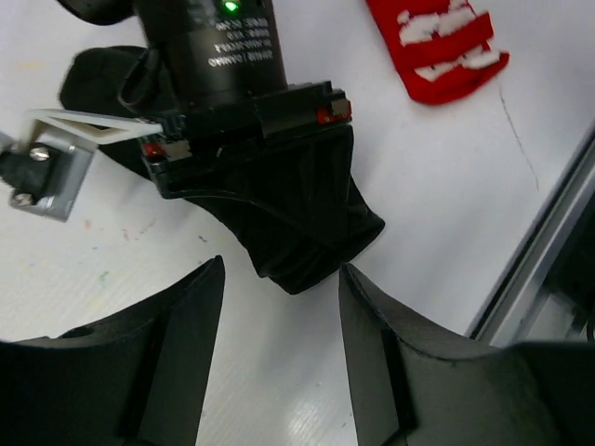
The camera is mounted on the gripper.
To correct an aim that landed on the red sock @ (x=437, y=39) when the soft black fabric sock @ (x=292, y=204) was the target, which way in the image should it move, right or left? Left.
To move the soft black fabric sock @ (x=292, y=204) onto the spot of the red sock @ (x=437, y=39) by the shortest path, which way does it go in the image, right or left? Right.
